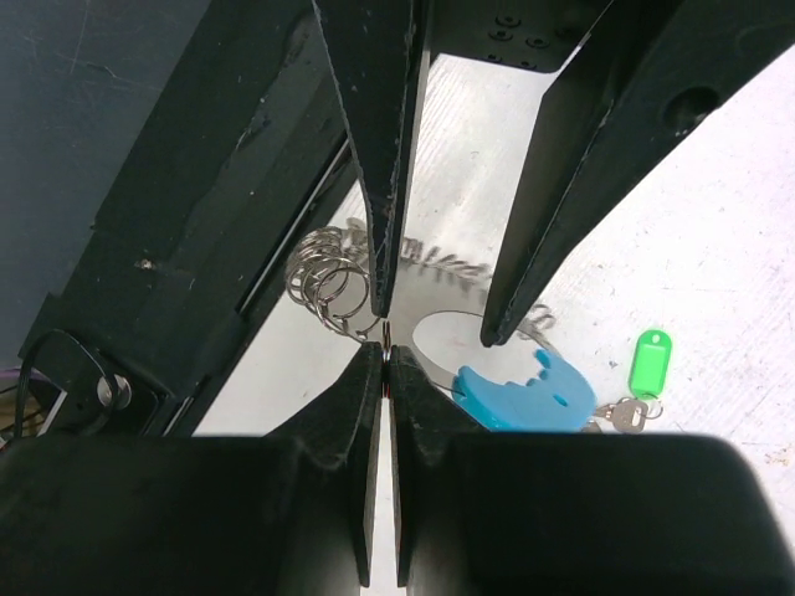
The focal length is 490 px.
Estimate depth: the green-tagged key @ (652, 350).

13.1 inches.

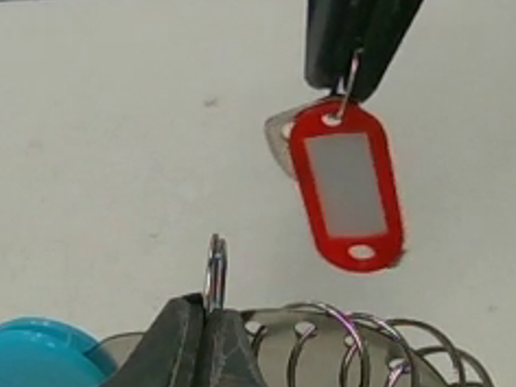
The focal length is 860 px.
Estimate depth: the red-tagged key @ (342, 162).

7.3 inches.

